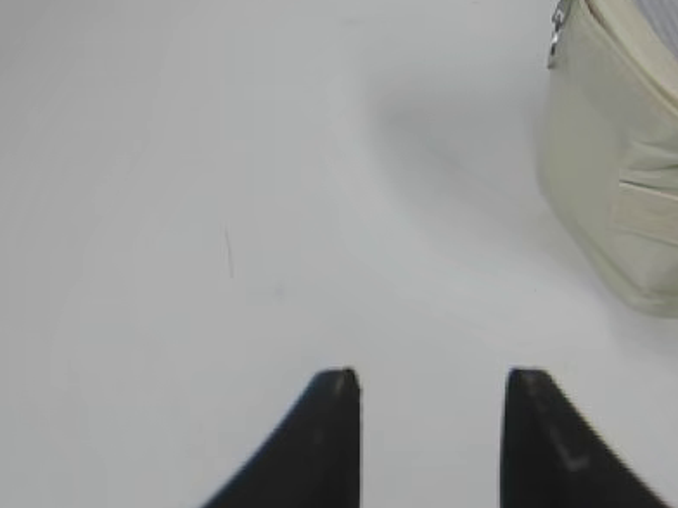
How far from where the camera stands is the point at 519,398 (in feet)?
0.355

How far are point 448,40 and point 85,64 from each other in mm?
247

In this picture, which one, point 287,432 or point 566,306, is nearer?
point 287,432

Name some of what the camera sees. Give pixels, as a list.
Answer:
- silver zipper slider (562, 19)

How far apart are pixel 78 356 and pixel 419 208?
0.642 feet

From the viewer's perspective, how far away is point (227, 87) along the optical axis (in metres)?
0.560

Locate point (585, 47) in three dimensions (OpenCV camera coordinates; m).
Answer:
(0.111, -0.093, 0.372)

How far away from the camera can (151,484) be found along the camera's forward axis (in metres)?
0.386

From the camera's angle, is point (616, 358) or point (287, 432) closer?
point (287, 432)

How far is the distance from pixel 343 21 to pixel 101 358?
1.004 ft

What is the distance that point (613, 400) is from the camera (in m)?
0.404

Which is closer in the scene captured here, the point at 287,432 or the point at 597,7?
the point at 287,432

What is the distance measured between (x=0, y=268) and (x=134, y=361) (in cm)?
9.8

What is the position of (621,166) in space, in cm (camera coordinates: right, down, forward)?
(12.7, -3.9, 37.0)

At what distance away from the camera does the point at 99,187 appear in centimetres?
50.2

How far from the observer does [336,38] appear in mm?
594

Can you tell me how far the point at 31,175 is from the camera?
510mm

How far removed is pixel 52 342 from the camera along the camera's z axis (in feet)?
1.428
